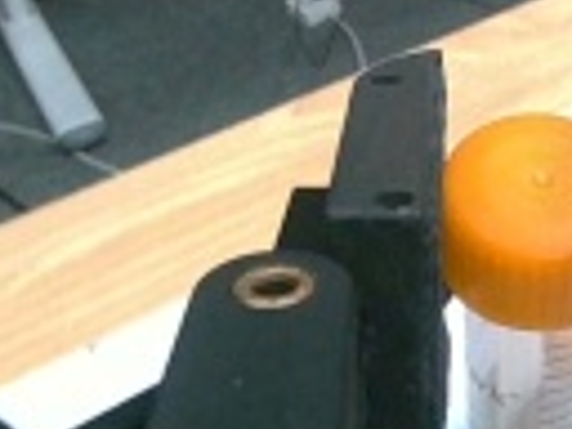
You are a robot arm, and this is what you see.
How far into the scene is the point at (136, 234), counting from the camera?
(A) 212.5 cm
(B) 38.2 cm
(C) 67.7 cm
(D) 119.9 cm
(B) 38.2 cm

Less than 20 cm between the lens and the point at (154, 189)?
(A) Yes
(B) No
(B) No

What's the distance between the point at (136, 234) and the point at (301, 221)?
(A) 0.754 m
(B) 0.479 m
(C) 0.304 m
(C) 0.304 m

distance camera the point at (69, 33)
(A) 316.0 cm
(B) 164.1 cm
(B) 164.1 cm

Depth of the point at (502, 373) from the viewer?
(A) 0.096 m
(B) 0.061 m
(A) 0.096 m

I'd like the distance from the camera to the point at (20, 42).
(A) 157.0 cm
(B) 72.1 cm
(A) 157.0 cm

